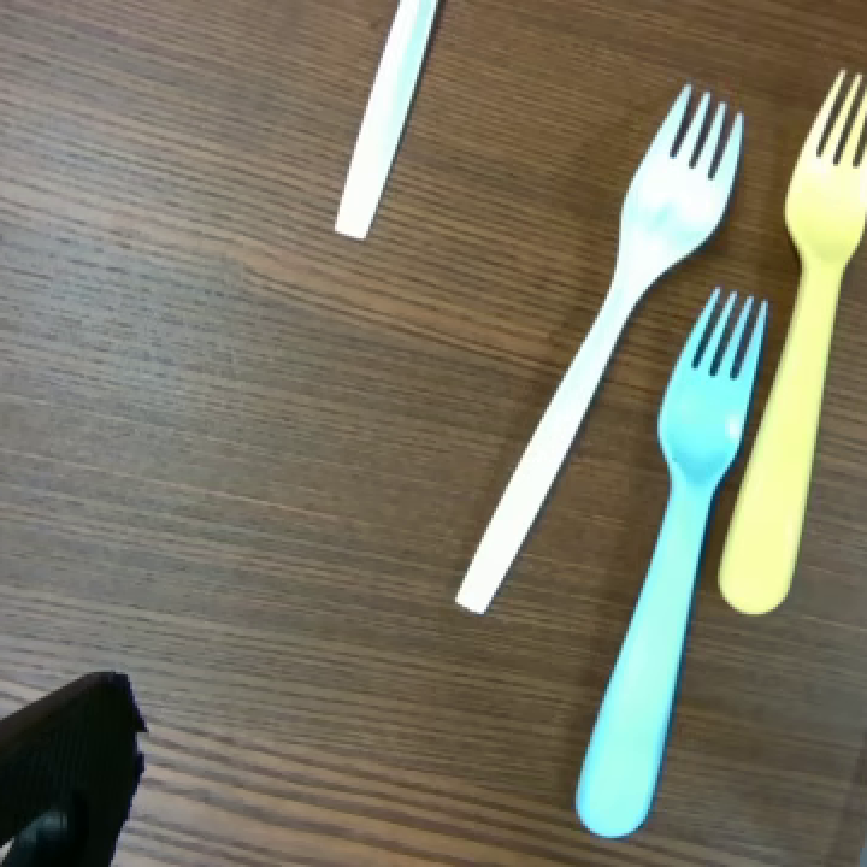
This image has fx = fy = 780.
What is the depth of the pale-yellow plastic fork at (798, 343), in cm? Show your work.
True size ~ 16.7 cm
Opposite edges: (745, 613), (852, 77)
Size in pixels = sqrt((852 - 745)**2 + (613 - 77)**2) = 547 px
Depth = focal length * true size / size in pixels = 780 * 16.7 / 547 = 23.8 cm
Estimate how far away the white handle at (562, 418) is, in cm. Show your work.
True size ~ 10.2 cm
Opposite edges: (467, 609), (626, 292)
Size in pixels = sqrt((626 - 467)**2 + (609 - 292)**2) = 355 px
Depth = focal length * true size / size in pixels = 780 * 10.2 / 355 = 22.4 cm
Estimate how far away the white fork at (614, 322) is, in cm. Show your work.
True size ~ 16.5 cm
Opposite edges: (472, 608), (724, 104)
Size in pixels = sqrt((724 - 472)**2 + (608 - 104)**2) = 563 px
Depth = focal length * true size / size in pixels = 780 * 16.5 / 563 = 22.9 cm
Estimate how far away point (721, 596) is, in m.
0.233
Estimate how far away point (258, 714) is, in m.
0.216
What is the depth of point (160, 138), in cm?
21.6
